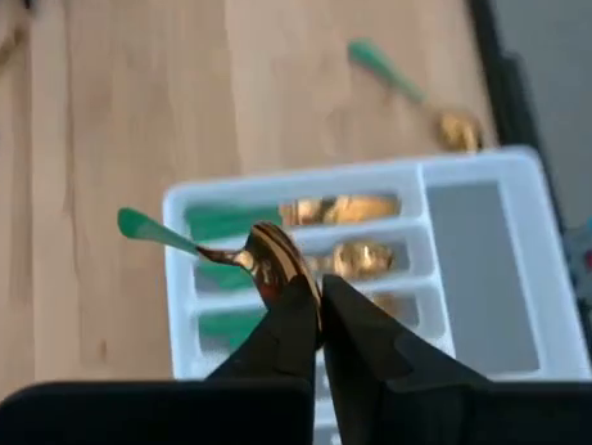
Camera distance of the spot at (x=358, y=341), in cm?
Around 7.2 cm.
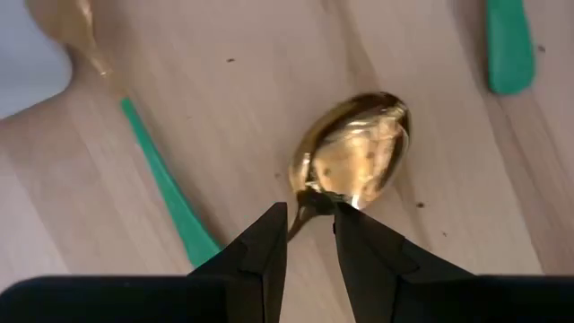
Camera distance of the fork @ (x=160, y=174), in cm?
Around 14.5 cm.
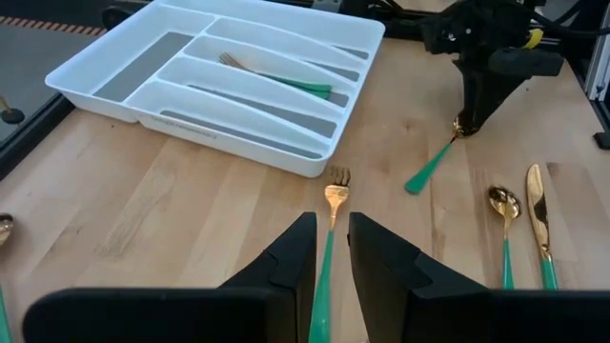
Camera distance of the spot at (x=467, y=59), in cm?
Around 34.8 cm.
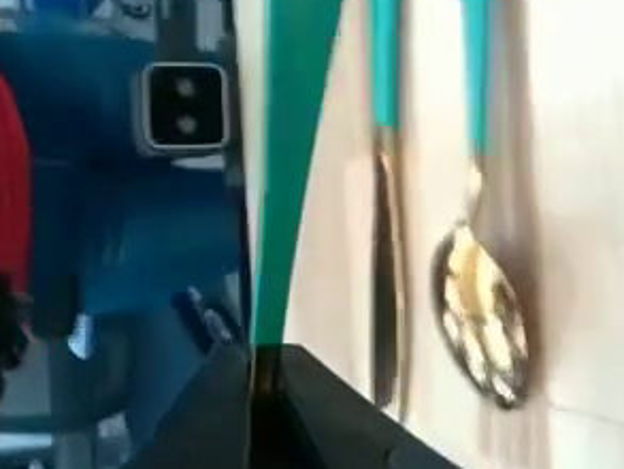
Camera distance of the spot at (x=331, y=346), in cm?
Around 30.6 cm.
